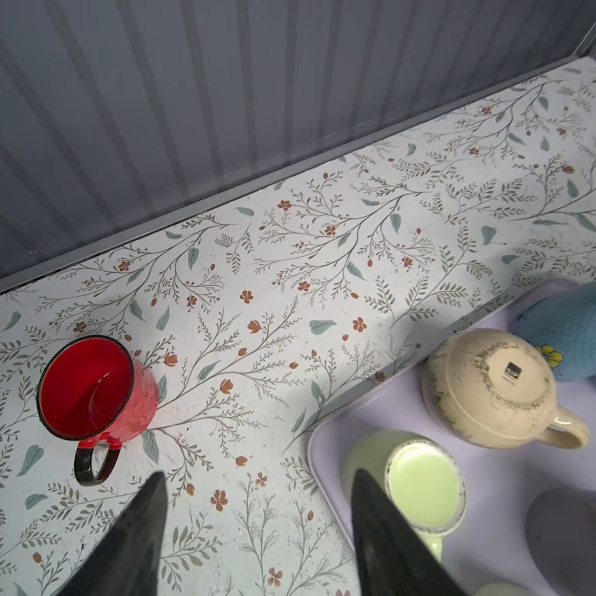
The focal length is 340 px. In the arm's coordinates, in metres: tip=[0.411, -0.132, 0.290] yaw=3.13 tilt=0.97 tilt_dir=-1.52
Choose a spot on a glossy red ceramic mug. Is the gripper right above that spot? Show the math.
Glossy red ceramic mug: pixel (95, 392)
Where the gripper would land: (277, 492)
Gap right in the picture ≈ -0.201 m
Gap up in the picture ≈ 0.095 m
Picture right, in the arm's axes = (cos(yaw), sin(yaw)) = (cos(3.13), sin(3.13)) = (-1.000, 0.012)
Picture up, in the arm's axes = (-sin(yaw), cos(yaw)) = (-0.012, -1.000)
Move = gap right × picture right + gap up × picture up = -0.201 × (-1.000, 0.012) + 0.095 × (-0.012, -1.000) = (0.200, -0.097) m
Goal = tip + move = (0.411, -0.132) + (0.200, -0.097) = (0.611, -0.229) m
Length of the move = √(0.200² + (-0.097)²) = 0.222 m
Lined up (within 0.02 m)? 0.222 ≥ 0.02, so no
